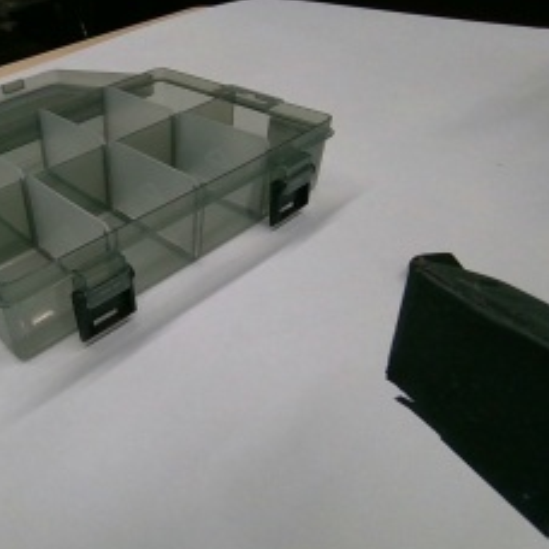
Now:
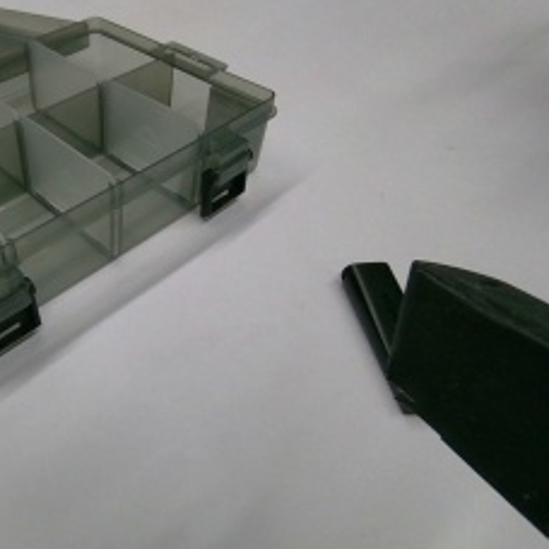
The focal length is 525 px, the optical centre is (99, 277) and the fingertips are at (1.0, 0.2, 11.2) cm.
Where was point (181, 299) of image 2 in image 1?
[260, 292]
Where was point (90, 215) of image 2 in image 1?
[175, 214]
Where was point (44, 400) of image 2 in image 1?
[144, 373]
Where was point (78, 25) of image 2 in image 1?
[143, 76]
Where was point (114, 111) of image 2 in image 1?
[185, 139]
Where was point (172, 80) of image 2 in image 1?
[232, 115]
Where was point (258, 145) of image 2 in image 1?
[318, 163]
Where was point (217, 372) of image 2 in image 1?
[301, 348]
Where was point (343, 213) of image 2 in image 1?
[402, 219]
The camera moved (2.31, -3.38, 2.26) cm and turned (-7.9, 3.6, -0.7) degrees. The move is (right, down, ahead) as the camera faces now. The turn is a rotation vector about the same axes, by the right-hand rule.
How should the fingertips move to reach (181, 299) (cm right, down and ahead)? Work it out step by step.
Match in image 1: (260, 292)
Lens distortion: small
Without the rotation = (260, 292) rotated by (7.9, -3.6, 0.7) degrees = (225, 221)
Shift in y = 221 - 299 = -78 px
Pixels from centre = 221 - 277 = -56 px
Depth = (focal length * move down - pixels from centre * move ahead) / shift = (525 * (-3.38) - (-56) * 2.26) / (-78) = (-1774.5 - (-126.56)) / (-78) = -1647.94 / (-78) = 21.1 cm
Right of the camera = (x - centre x) * depth / focal length = (181 - 99) * 21.1 / 525 = 3.3 cm
Down from the camera = (y - centre y) * depth / focal length = (299 - 277) * 21.1 / 525 = 0.9 cm
From the fingertips = (right, down, depth) - fingertips = (3.3, 0.9, 21.1) - (1.0, 0.2, 11.2) = (2.3, 0.7, 9.9) cm
Would the fingertips close on that exact spot? no
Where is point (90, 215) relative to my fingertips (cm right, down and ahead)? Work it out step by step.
Match in image 1: (175, 214)
Lens distortion: small
Without the rotation = (175, 214) rotated by (7.9, -3.6, 0.7) degrees = (144, 140)
Shift in y = 140 - 215 = -75 px
Pixels from centre = 140 - 277 = -137 px
Depth = (focal length * move down - pixels from centre * move ahead) / shift = (525 * (-3.38) - (-137) * 2.26) / (-75) = (-1774.5 - (-309.62)) / (-75) = -1464.88 / (-75) = 19.5 cm
Right of the camera = (x - centre x) * depth / focal length = (90 - 99) * 19.5 / 525 = -0.3 cm
Down from the camera = (y - centre y) * depth / focal length = (215 - 277) * 19.5 / 525 = -2.3 cm
From the fingertips = (right, down, depth) - fingertips = (-0.3, -2.3, 19.5) - (1.0, 0.2, 11.2) = (-1.3, -2.5, 8.3) cm
Would the fingertips close on that exact spot? no
